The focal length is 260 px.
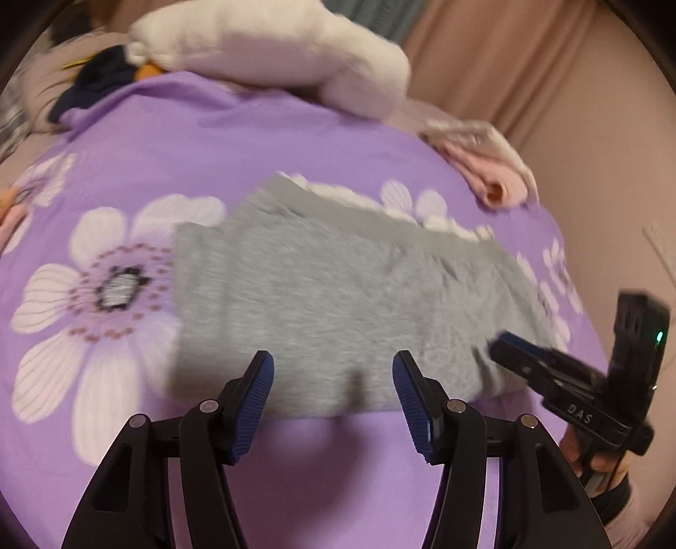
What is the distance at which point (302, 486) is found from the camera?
0.12 meters

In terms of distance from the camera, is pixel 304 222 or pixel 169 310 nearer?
pixel 169 310

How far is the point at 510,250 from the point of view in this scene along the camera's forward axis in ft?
1.42

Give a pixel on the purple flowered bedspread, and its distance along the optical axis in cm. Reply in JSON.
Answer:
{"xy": [203, 126], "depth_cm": 29.1}

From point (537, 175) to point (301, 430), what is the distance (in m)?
1.59

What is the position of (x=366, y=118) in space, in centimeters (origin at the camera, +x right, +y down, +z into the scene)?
(5.0, -29.6, 37.8)

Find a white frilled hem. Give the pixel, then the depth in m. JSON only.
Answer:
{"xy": [439, 224], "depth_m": 0.321}

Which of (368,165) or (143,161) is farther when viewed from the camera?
(368,165)

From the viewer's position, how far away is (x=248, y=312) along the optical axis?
0.582 ft

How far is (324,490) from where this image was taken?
12.4 centimetres

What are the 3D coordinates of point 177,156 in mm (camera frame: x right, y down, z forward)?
(-204, -171, 256)

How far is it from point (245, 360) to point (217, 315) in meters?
0.04

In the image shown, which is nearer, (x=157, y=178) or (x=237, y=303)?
(x=237, y=303)

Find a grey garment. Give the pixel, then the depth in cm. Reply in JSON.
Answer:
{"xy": [330, 295], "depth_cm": 20.2}

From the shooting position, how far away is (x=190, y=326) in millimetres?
155

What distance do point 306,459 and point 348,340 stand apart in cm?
8.7

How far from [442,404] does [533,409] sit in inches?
10.04

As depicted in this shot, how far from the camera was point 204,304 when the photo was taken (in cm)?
16.8

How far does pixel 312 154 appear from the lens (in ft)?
1.12

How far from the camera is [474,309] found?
0.844ft
